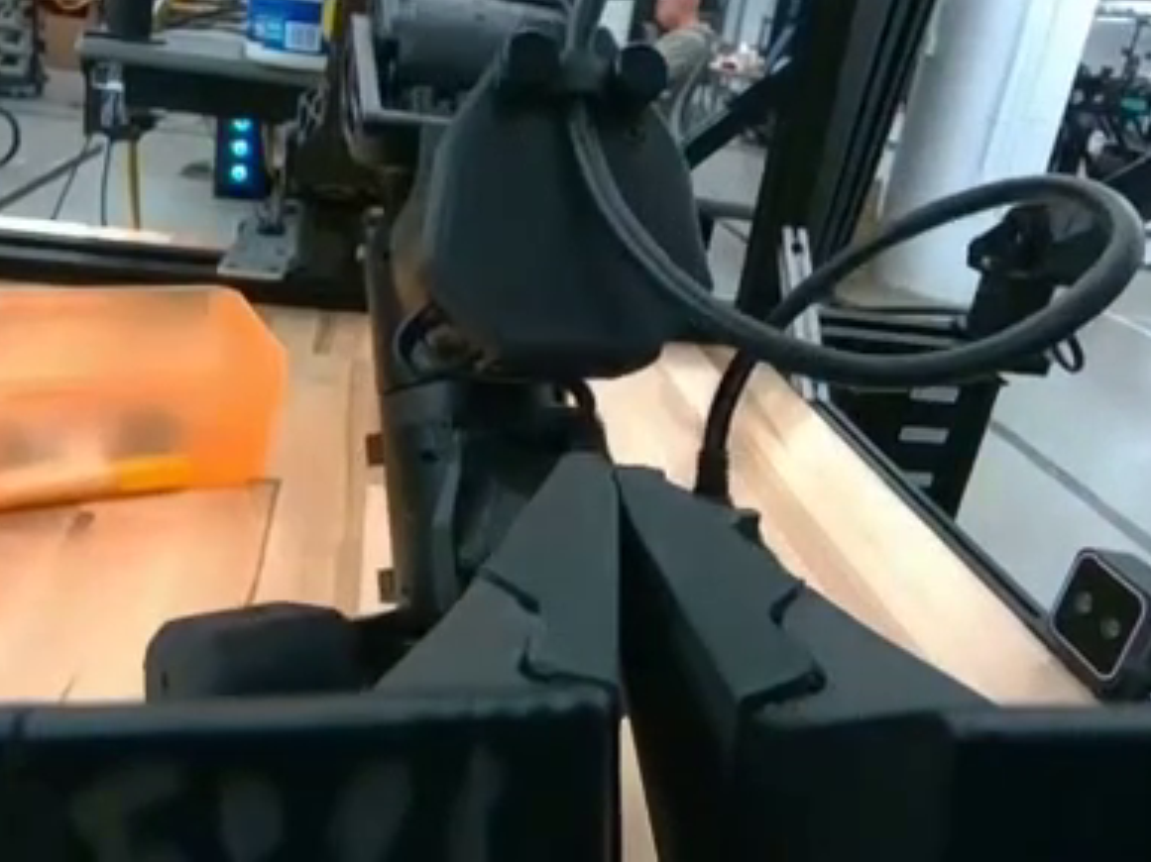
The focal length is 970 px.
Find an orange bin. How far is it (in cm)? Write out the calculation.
Position in the image: (40, 396)
Endpoints: (61, 289), (75, 496)
Apparent size = √((75 - 61)² + (496 - 289)²) = 207 px
True size ≈ 9.6 cm
Depth = focal length × true size / apparent size = 970 × 9.6 / 207 = 45.0 cm
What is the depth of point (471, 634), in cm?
6.7
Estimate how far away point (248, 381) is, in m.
0.457
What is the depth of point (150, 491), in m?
0.455
